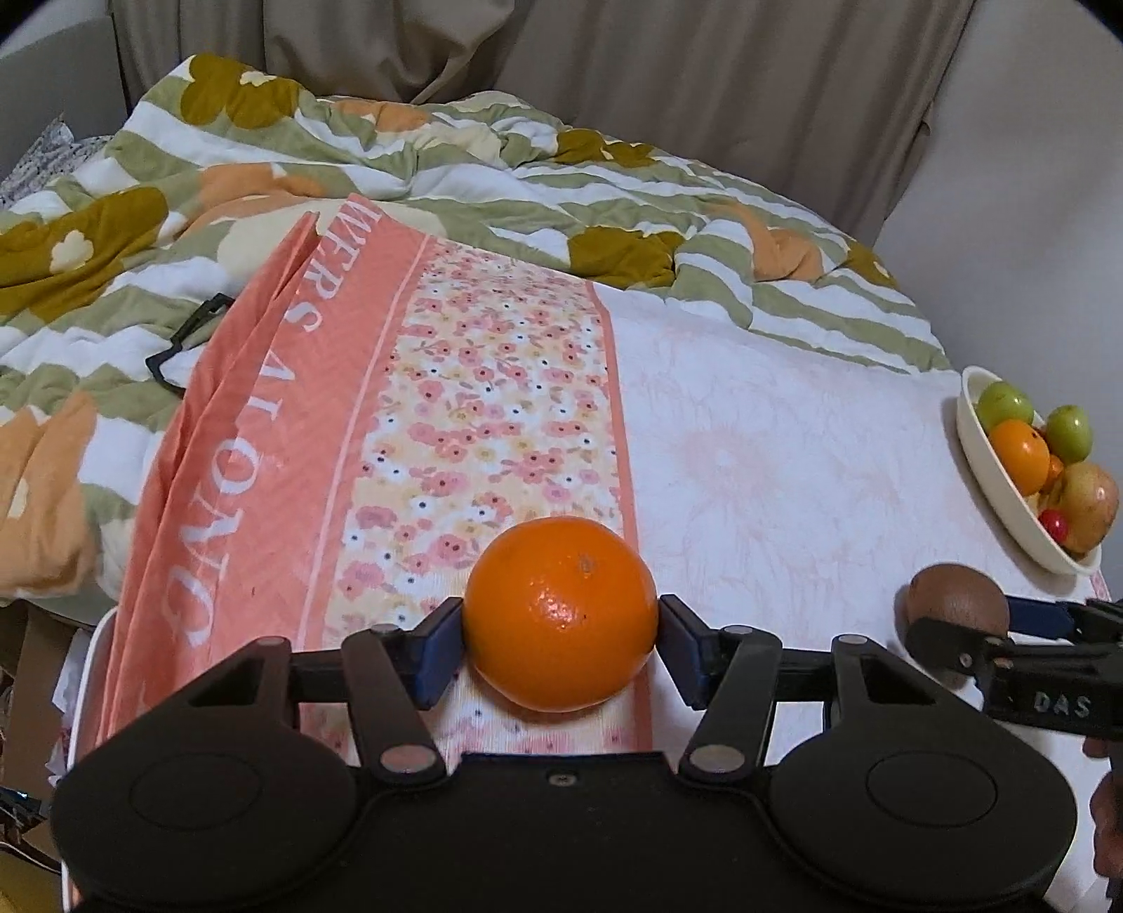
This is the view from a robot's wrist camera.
Q1. Say how far the bowl @ (983, 464) is from the orange @ (558, 611).
A1. ~326 mm

Q2. How wide should I open the fingers to get around the orange?
A2. ~52 mm

Q3. What's the z-distance of the bowl from the camera?
A3. ~271 mm

Q4. Looking at this photo, what's the depth of the orange?
A4. ~126 mm

